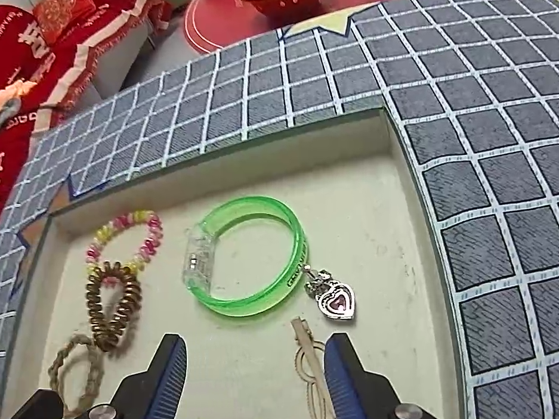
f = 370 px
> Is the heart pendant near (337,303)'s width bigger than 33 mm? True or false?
false
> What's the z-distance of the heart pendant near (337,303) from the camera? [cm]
18.1 cm
